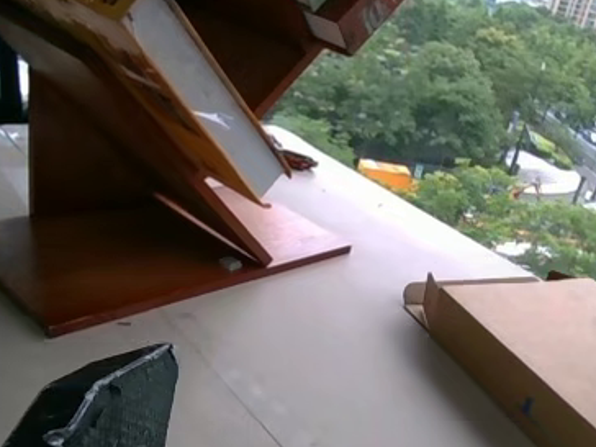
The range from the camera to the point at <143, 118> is thirty-nine centimetres.
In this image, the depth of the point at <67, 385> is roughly eight centimetres.
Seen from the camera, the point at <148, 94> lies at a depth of thirty-five centimetres.
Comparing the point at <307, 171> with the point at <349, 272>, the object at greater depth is the point at <307, 171>.
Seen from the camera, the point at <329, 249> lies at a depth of fifty-seven centimetres.
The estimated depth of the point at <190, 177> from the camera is forty-four centimetres.
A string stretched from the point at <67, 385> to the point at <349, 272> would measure forty-eight centimetres.
